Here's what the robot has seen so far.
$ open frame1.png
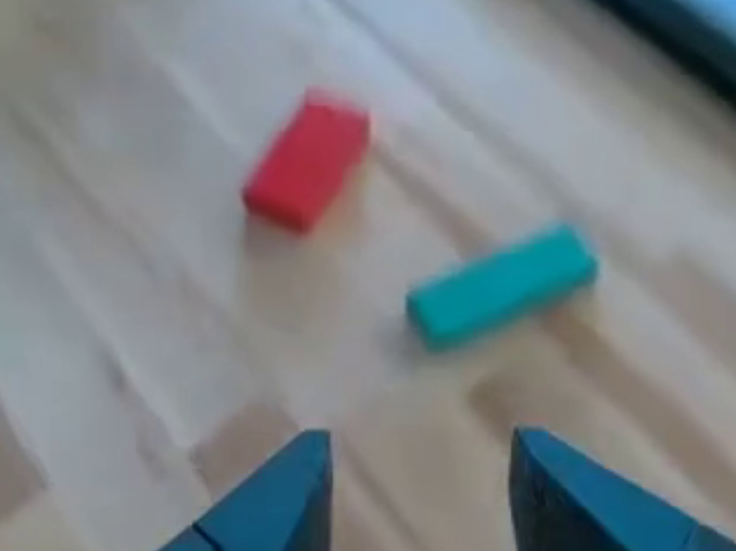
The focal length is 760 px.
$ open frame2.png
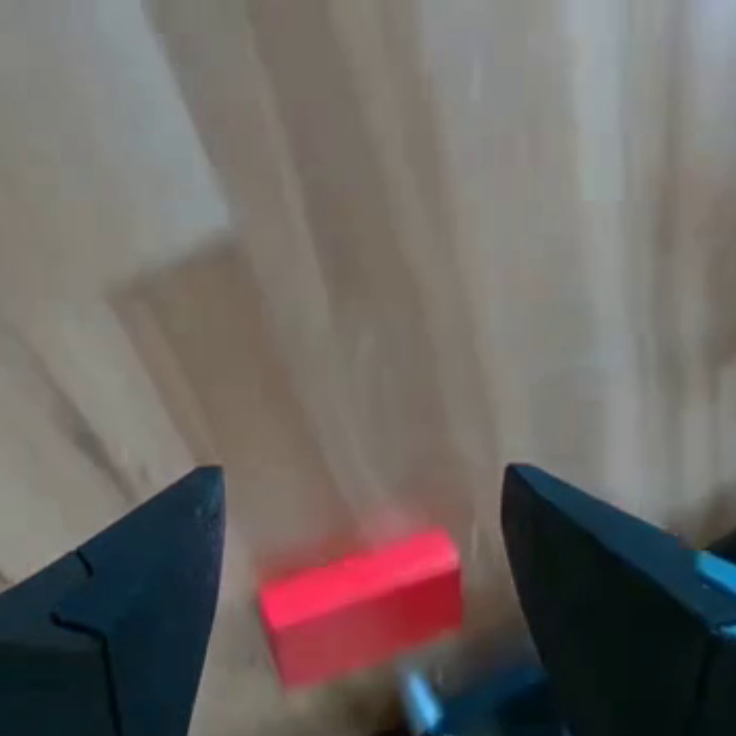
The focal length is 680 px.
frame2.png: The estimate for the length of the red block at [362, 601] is 0.06 m.
